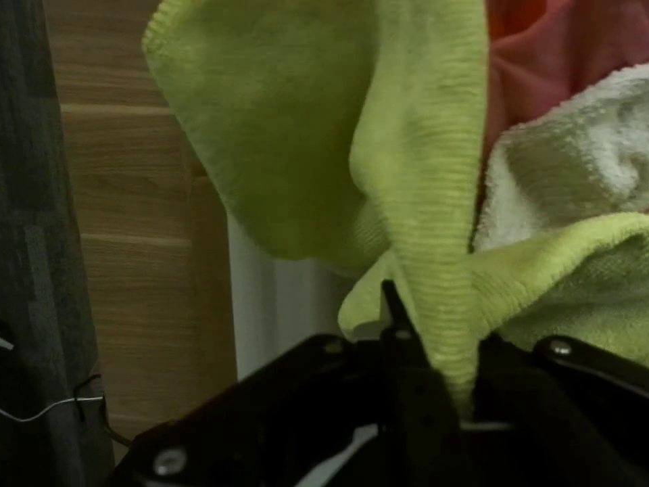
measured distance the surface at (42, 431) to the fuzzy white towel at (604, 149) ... 82.4 inches
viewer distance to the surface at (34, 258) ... 63.6 inches
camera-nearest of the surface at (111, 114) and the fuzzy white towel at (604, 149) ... the fuzzy white towel at (604, 149)
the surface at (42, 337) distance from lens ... 66.9 inches
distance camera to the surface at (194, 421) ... 3.7 inches
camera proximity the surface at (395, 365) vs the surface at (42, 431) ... the surface at (395, 365)
